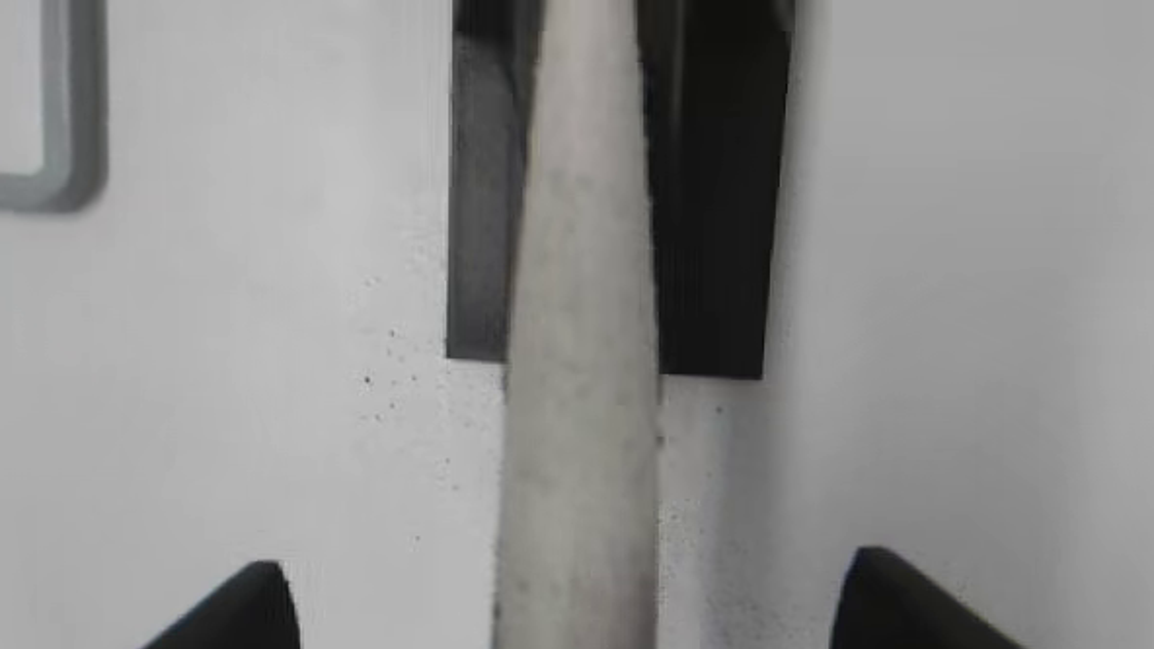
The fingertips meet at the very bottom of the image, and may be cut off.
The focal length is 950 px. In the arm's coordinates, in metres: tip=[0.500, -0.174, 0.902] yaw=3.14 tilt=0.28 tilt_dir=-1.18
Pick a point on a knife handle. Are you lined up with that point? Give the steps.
Knife handle: at (576, 351)
Going straight down, the gripper lands at: (569, 632)
Gap right in the image ~ 0.002 m
Gap up in the image ~ 0.038 m
Image right, in the arm's axes = (cos(yaw), sin(yaw)) = (cos(3.14), sin(3.14)) = (-1.000, 0.002)
Image up, in the arm's axes = (-sin(yaw), cos(yaw)) = (-0.002, -1.000)
Move = gap right * image right + gap up * image up = 0.002 * (-1.000, 0.002) + 0.038 * (-0.002, -1.000) = (-0.002, -0.038) m
New position = tip + move = (0.500, -0.174) + (-0.002, -0.038) = (0.498, -0.212) m
Length of the move = sqrt((-0.002)**2 + (-0.038)**2) = 0.038 m
Lined up (within 0.02 m)? 0.038 >= 0.02, so no
